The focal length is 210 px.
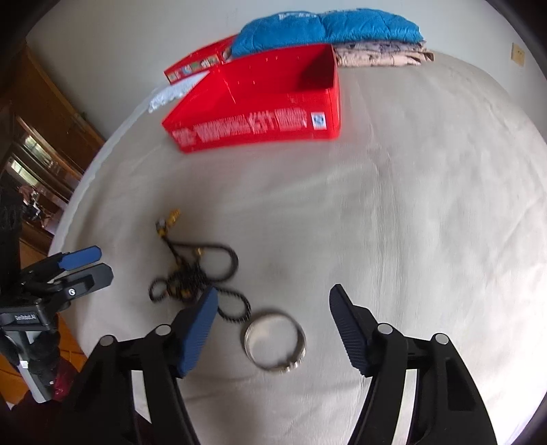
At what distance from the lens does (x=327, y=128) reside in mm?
215

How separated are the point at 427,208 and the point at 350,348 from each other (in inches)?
6.15

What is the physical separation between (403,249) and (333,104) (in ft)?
0.53

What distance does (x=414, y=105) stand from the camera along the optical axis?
22.2 centimetres

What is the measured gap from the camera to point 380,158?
0.20 meters

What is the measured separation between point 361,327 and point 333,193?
143 mm

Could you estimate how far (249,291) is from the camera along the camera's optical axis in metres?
0.17

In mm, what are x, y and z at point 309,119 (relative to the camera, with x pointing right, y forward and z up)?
(41, 210, 127)

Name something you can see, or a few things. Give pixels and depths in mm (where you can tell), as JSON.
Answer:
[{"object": "silver bangle", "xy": [274, 340]}, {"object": "blue quilt", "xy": [328, 29]}, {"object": "red box", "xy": [259, 130], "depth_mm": 238}]

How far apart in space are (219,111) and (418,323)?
0.30 m

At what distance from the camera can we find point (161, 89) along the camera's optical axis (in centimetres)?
66.4

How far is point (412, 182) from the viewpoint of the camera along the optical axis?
0.17 metres

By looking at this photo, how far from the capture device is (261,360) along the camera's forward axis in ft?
0.48

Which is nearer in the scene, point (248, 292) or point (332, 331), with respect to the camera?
point (332, 331)

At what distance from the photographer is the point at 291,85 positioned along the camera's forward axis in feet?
1.05

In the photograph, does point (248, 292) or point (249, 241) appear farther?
point (249, 241)

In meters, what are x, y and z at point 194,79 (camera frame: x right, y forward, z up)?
(-0.225, 0.448, 0.437)

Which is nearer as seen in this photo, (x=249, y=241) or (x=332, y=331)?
(x=332, y=331)
